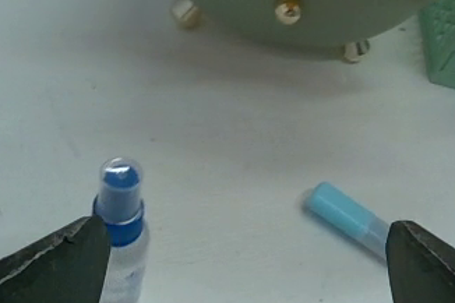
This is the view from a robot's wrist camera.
In reality, the blue cap near (117, 205) is 0.02 meters wide.
The camera depth at the blue cap near (117, 205) is 0.22 meters.
